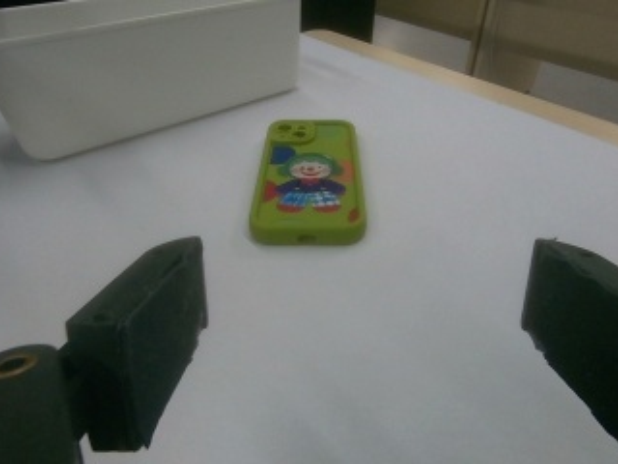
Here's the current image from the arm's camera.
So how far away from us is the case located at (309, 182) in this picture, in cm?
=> 30.2 cm
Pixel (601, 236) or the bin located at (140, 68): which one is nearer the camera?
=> pixel (601, 236)
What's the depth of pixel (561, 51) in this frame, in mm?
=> 1477 mm
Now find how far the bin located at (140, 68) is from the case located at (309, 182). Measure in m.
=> 0.176 m
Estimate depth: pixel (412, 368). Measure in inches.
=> 7.9 in
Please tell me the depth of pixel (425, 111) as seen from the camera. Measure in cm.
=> 41.5 cm
